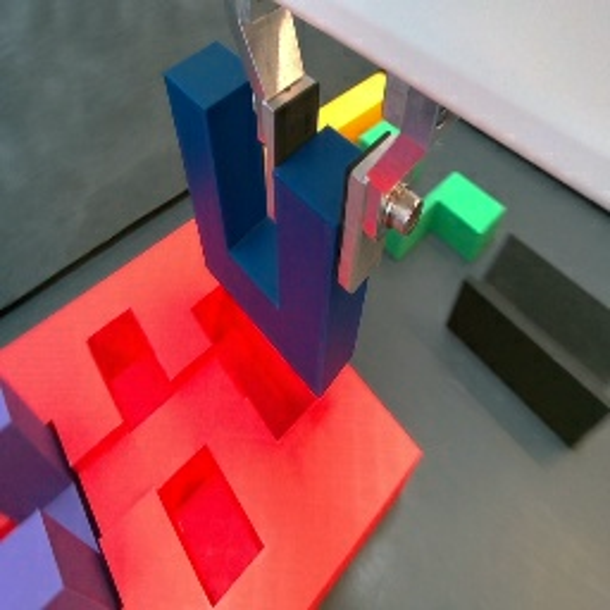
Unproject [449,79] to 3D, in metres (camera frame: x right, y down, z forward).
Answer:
(0.028, -0.031, 0.068)

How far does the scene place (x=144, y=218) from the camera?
1.330 feet

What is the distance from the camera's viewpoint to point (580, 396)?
26.1 centimetres

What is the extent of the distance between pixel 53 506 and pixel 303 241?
0.650 feet

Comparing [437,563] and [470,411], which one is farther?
[470,411]

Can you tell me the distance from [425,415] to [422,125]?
23.3cm

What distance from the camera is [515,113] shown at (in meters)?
0.06

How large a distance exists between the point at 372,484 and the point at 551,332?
217mm

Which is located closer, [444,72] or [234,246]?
[444,72]

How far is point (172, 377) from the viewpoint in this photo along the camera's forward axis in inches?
9.90

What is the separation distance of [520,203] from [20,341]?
491mm

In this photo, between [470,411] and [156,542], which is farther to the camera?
[470,411]

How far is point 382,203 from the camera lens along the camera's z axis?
4.29 inches

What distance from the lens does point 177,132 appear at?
18.1cm

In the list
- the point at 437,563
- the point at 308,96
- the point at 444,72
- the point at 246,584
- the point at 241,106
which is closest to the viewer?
the point at 444,72

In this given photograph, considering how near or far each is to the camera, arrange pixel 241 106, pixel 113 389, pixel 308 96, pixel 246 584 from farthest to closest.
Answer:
pixel 113 389
pixel 246 584
pixel 241 106
pixel 308 96

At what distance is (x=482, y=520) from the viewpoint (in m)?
0.26

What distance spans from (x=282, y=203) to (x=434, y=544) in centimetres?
21.3

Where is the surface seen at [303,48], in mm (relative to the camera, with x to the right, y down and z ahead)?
(8, -253, 483)

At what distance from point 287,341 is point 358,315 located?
1.54 inches

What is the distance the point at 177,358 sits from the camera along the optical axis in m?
0.26

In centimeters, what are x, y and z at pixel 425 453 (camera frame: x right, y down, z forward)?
(9.7, 8.4, 28.3)

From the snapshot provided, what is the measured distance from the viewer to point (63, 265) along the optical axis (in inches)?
14.19
